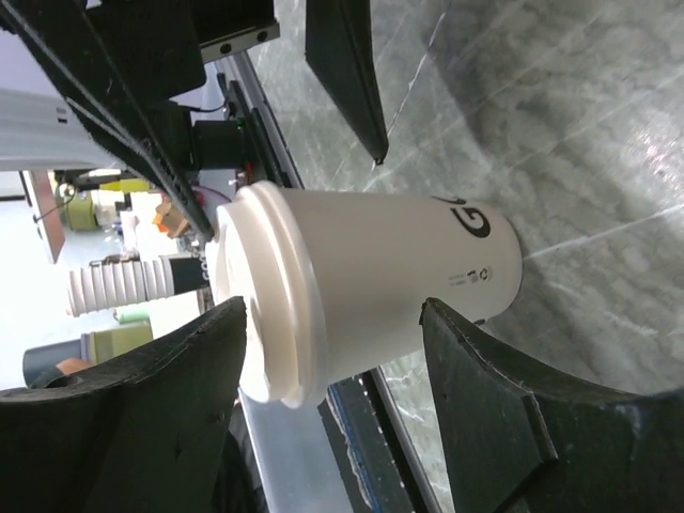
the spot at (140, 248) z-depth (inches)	104.3
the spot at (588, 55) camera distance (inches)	6.0
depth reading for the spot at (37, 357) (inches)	82.9
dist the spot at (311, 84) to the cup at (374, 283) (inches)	11.0
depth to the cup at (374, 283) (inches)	5.7
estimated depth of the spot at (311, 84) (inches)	14.6
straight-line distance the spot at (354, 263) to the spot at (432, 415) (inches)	6.7
